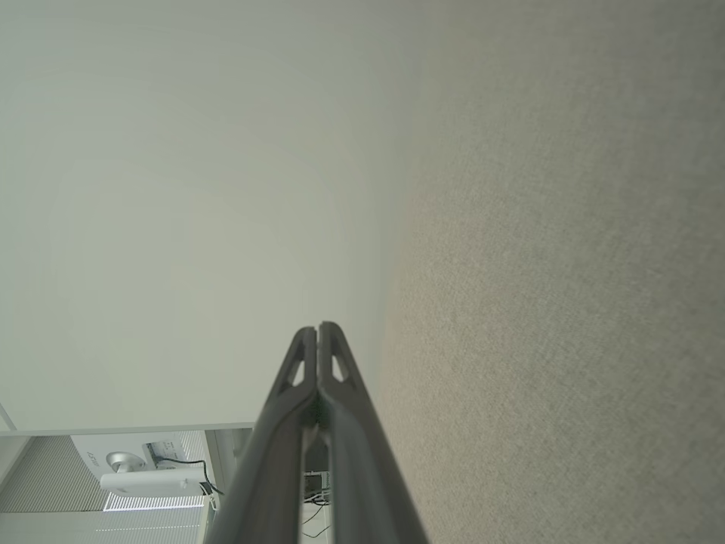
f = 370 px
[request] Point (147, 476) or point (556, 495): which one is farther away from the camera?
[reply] point (147, 476)
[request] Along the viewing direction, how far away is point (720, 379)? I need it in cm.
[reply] 11.8 centimeters
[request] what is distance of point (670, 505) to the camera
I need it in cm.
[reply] 13.0 centimeters
